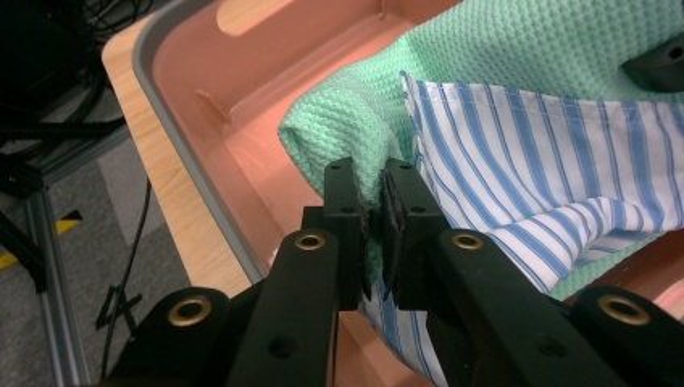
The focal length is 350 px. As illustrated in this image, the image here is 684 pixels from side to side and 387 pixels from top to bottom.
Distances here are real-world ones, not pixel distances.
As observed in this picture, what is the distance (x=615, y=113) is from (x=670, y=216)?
0.127 ft

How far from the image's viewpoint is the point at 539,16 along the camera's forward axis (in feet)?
0.365

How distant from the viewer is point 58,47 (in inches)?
45.31

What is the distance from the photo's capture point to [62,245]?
1077 mm

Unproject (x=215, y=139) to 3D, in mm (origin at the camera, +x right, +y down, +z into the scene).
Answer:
(-87, -37, 244)

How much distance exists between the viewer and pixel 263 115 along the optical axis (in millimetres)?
265

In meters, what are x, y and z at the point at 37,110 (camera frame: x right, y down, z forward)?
(-1.055, -0.288, 1.208)

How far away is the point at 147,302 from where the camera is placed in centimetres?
95.9

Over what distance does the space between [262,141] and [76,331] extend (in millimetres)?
1063

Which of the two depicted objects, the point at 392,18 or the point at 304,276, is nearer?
the point at 304,276

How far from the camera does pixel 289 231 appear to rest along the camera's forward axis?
0.737ft

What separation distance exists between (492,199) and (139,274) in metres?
1.109

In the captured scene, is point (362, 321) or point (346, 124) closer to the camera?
point (346, 124)

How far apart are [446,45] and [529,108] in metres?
0.035

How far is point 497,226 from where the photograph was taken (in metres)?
0.105

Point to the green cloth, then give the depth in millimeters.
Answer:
(518,49), 114 millimeters

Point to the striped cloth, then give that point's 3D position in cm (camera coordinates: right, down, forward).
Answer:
(534, 170), at (6.6, -0.8, 11.9)

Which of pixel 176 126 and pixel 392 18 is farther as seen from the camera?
pixel 392 18

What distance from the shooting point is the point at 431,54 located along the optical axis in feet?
0.405
